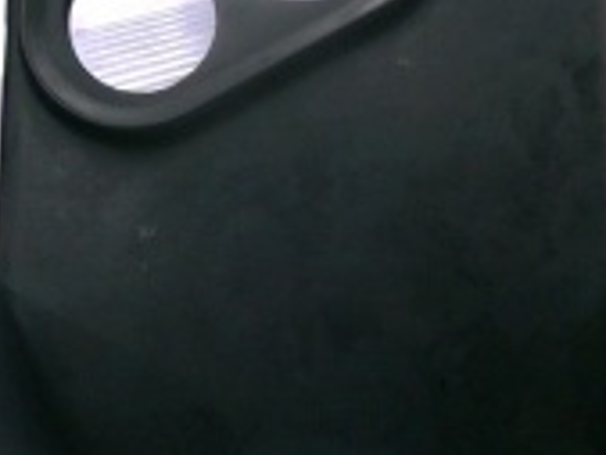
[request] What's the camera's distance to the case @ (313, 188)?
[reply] 8.2 cm
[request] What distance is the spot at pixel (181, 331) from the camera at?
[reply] 8.0 cm
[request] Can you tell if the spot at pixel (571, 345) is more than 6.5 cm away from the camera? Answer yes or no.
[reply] yes
